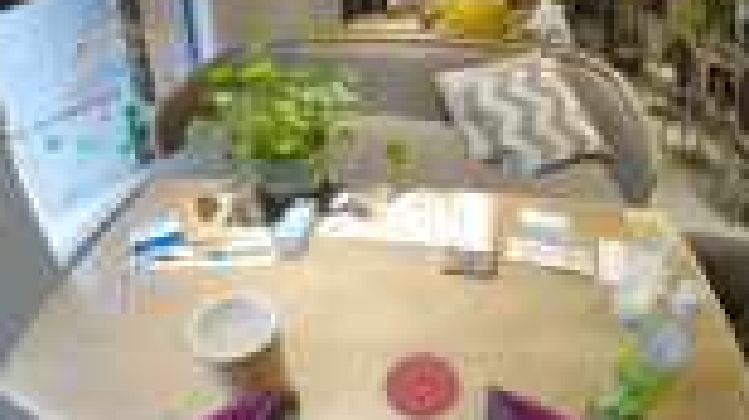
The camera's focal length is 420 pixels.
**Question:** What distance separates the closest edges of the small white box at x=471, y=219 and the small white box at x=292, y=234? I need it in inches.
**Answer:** 8.5

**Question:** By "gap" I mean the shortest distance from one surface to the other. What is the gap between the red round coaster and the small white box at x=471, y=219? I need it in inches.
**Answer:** 6.5

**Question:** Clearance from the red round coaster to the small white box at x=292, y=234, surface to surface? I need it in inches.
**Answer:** 9.9

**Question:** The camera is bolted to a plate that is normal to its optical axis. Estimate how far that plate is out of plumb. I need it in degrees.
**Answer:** 34

